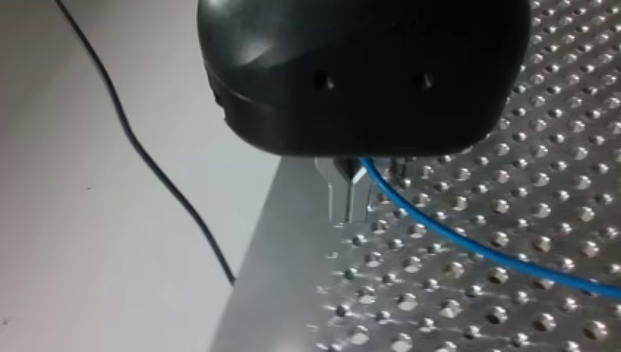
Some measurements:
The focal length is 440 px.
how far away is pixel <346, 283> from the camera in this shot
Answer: About 23.0 cm.
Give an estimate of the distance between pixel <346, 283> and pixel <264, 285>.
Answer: About 4.4 cm.
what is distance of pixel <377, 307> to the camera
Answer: About 22.0 cm.
